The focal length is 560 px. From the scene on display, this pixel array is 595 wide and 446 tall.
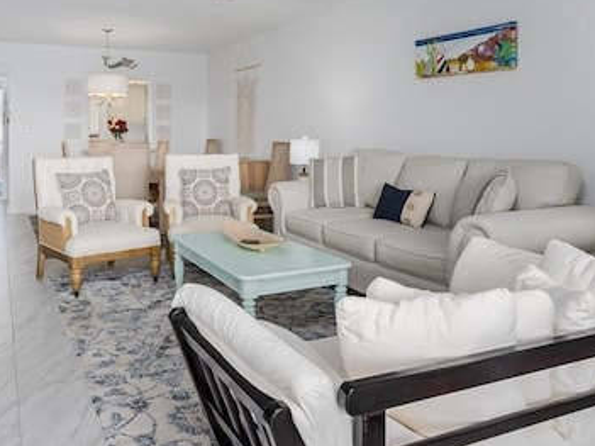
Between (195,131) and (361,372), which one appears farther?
(195,131)

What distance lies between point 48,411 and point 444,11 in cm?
399

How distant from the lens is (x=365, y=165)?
15.9 ft

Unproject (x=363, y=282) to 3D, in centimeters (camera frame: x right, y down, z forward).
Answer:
(43, 39, 391)

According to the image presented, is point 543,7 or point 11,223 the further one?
point 11,223

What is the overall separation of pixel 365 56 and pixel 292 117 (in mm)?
1444

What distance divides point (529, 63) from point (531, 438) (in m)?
3.08

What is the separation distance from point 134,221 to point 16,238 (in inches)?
91.0

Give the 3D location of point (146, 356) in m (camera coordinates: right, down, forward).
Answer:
(-0.78, 0.69, 2.86)

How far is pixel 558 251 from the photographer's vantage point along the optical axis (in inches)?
74.4

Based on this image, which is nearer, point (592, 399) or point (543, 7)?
point (592, 399)

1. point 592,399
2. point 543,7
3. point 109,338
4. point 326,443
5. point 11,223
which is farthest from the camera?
point 11,223

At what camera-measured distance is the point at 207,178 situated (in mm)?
4798

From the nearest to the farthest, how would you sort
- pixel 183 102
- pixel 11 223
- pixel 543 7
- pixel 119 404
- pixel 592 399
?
pixel 592 399
pixel 119 404
pixel 543 7
pixel 11 223
pixel 183 102

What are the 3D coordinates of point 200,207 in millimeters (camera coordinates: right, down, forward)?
(-834, -134, 4713)

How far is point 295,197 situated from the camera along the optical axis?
4843 mm

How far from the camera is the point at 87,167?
4409 mm

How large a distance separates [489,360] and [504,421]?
0.57ft

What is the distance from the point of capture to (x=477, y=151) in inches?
174

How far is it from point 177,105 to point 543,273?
309 inches

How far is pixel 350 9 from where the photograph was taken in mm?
5525

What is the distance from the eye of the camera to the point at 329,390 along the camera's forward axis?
117 cm

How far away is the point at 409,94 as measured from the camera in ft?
16.2
